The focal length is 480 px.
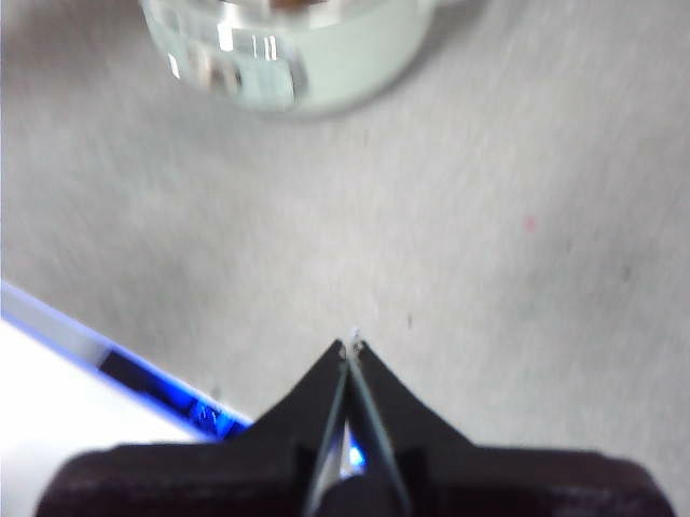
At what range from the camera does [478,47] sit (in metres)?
0.449

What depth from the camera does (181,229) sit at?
1.341ft

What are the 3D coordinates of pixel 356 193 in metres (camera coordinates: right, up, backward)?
(0.002, 0.055, -0.420)

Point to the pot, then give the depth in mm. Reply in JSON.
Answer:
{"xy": [313, 60], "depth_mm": 345}

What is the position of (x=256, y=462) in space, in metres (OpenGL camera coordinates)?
(-0.011, -0.023, -0.055)

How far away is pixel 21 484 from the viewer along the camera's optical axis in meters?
0.363

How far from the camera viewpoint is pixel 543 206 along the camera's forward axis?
0.420 meters

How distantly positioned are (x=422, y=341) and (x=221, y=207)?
0.203 meters

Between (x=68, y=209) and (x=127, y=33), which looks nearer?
(x=68, y=209)

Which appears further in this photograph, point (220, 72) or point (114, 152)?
point (114, 152)

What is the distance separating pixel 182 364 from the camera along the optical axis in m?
0.387

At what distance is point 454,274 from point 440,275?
0.039ft

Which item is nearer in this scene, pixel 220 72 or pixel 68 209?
pixel 220 72

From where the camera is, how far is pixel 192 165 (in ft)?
1.380

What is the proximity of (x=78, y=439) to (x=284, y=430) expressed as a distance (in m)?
0.368

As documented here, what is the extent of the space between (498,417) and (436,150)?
0.230 m

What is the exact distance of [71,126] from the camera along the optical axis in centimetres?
42.4

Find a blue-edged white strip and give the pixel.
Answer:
(97,366)

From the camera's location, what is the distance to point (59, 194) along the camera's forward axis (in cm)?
41.2
